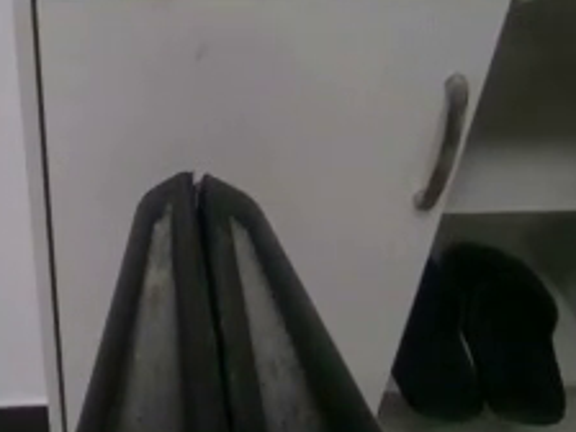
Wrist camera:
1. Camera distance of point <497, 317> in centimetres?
94.8 centimeters
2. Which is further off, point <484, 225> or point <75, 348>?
Point <484, 225>
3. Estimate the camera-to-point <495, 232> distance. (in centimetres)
108.2 centimeters
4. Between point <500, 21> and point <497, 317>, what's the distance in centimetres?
47.6 centimeters
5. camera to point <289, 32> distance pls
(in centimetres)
50.6 centimeters
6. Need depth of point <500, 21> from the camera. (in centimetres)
53.9 centimeters
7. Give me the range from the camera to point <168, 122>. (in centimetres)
52.5 centimeters
